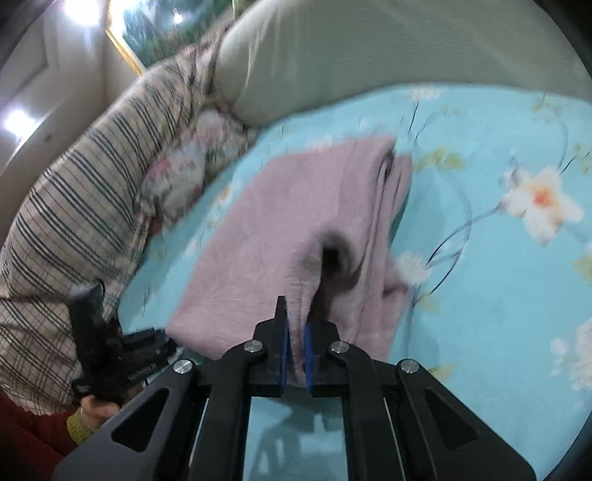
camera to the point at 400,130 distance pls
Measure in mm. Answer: 278mm
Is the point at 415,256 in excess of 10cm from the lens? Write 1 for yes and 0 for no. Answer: 1
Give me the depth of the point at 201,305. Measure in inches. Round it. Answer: 8in
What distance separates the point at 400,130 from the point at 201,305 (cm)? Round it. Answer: 34cm
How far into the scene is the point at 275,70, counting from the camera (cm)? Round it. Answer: 44cm
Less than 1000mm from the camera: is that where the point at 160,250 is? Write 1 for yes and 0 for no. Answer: 1
